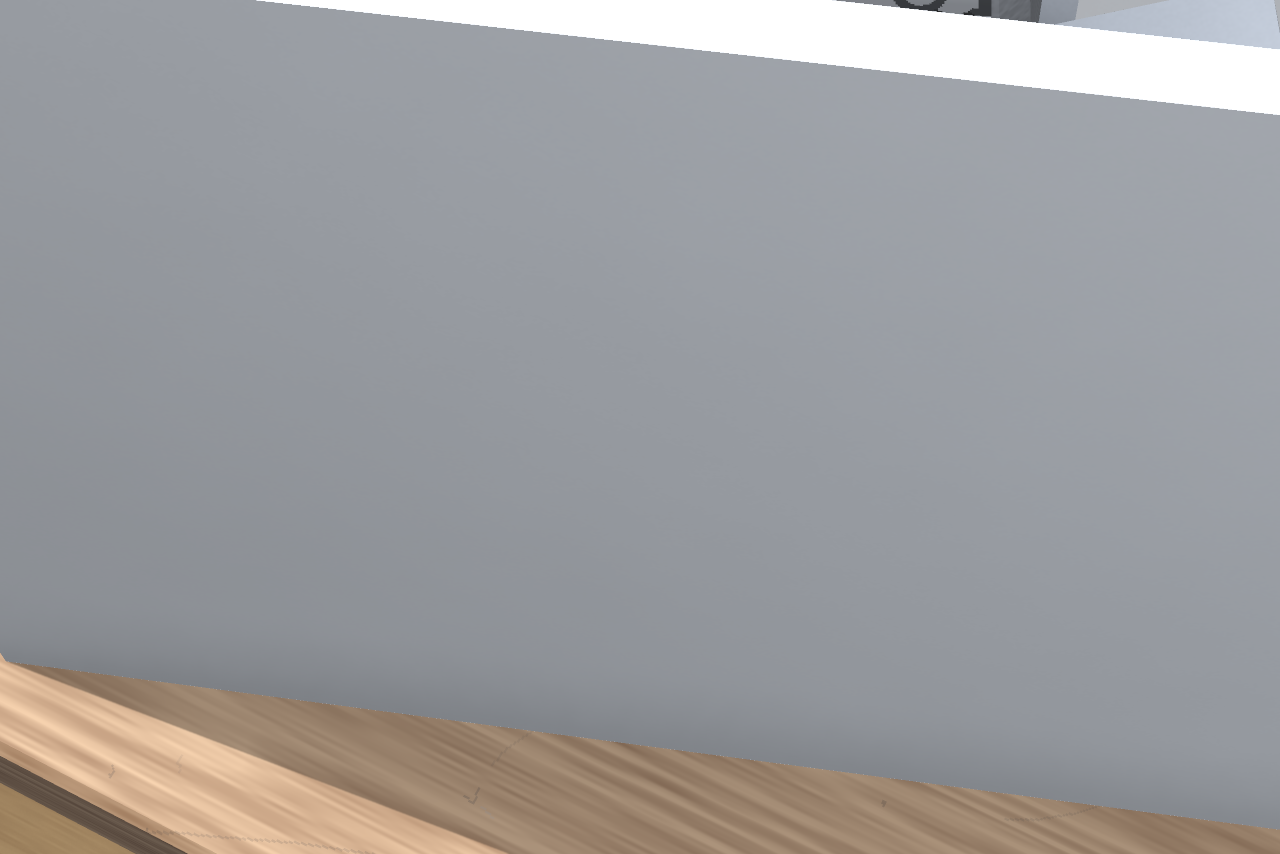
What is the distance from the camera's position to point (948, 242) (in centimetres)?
28.5

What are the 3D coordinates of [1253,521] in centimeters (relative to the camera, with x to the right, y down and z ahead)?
(8.1, 1.3, 33.8)

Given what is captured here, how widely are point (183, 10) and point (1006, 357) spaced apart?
0.107m

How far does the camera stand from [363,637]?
42.7 cm

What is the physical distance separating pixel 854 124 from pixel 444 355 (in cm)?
8.1

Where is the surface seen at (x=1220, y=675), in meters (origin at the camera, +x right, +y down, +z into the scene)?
(0.088, 0.038, 0.388)

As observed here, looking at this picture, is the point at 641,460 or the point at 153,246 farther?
the point at 641,460

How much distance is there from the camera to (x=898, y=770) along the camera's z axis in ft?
1.472

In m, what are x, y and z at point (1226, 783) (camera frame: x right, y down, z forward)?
(0.099, 0.060, 0.431)

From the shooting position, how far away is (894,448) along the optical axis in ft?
1.095

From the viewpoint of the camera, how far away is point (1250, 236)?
0.902ft

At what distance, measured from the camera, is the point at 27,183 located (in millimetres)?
303

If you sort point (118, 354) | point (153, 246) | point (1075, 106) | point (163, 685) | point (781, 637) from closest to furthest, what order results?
point (1075, 106)
point (153, 246)
point (118, 354)
point (781, 637)
point (163, 685)

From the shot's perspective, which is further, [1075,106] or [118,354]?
[118,354]

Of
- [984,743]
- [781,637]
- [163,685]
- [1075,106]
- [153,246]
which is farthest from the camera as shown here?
[163,685]

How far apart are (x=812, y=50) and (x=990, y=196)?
3.0cm

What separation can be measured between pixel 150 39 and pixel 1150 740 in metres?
0.220

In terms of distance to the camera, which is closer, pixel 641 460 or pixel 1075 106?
pixel 1075 106

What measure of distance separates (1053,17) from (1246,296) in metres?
0.174

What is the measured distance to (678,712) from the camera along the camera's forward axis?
0.438m

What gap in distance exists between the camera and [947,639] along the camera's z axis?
15.38 inches

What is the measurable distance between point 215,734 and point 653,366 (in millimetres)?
169

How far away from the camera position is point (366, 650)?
0.432m
